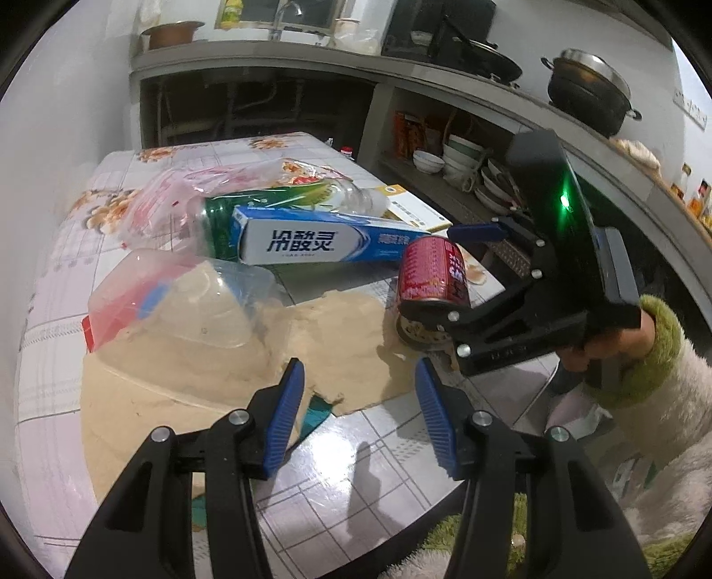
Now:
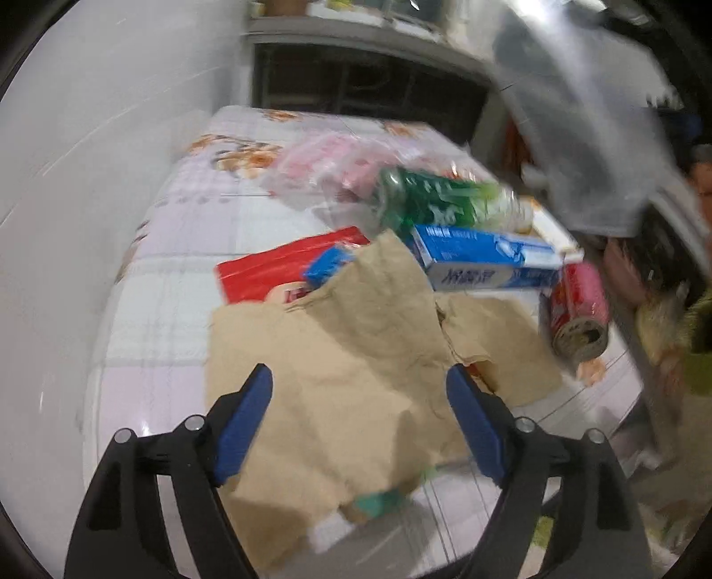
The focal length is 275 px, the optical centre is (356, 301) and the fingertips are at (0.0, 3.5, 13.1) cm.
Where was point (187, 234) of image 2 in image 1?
[58, 301]
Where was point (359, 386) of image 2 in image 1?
[186, 404]
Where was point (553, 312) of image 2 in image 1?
[398, 301]
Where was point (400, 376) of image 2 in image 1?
[220, 391]
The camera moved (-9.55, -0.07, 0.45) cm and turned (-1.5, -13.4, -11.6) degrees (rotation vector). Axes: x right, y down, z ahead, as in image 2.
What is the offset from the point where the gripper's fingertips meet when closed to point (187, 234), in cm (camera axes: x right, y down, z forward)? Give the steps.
Same point in image 1: (58, 301)
Lens distortion: too large to triangulate
Estimated depth: about 20.8 cm
Right of the camera: about -15.2 cm
Down from the camera: about -6.0 cm
Offset = (right, down, depth) - fingertips = (-15.2, -6.0, 20.8) - (0.0, 3.5, 13.1) = (-15.2, -9.5, 7.7) cm
Is that point where the fingertips would close? no
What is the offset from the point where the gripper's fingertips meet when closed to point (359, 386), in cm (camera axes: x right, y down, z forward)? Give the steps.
Same point in image 1: (186, 404)
Lens distortion: too large to triangulate
Estimated depth: about 14.8 cm
Right of the camera = (x - centre x) * depth / focal length = (359 - 356) * 14.8 / 275 = 0.2 cm
Down from the camera = (y - centre y) * depth / focal length = (386 - 301) * 14.8 / 275 = 4.6 cm
Offset = (right, down, depth) - fingertips = (0.2, 4.6, 14.8) - (0.0, 3.5, 13.1) = (0.2, 1.1, 1.7) cm
Is that point where the fingertips would close? maybe
